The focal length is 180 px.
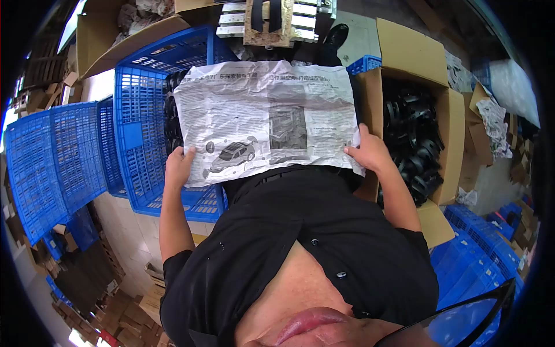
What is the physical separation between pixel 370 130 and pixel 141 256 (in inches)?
99.86

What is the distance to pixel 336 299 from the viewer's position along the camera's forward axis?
148mm

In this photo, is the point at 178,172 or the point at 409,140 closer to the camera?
the point at 178,172

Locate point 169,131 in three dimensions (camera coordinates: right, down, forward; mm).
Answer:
(-546, -230, 797)

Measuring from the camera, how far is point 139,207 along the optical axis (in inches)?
24.44

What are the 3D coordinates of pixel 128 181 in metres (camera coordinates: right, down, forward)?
(-0.615, 0.025, 0.567)

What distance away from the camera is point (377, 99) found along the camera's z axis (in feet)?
1.418

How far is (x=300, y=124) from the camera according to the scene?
0.464m

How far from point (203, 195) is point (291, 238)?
620 mm

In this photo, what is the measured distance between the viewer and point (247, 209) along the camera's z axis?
284 millimetres

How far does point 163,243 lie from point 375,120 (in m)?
0.690

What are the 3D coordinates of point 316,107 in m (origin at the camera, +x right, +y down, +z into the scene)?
(0.121, -0.189, 0.463)

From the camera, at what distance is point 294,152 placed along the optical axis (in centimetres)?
46.1

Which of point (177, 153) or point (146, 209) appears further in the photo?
point (146, 209)

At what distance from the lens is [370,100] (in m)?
0.465

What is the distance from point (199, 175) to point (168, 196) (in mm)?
111

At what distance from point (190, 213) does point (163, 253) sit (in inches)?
9.51

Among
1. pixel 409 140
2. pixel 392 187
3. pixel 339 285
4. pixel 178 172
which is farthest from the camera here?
pixel 409 140

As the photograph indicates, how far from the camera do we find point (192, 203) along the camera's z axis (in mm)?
668

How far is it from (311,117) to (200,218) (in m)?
0.492

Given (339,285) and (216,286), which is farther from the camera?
(216,286)

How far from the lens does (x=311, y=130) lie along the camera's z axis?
46.0cm

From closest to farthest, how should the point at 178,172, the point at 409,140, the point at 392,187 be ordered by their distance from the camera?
the point at 392,187 → the point at 178,172 → the point at 409,140
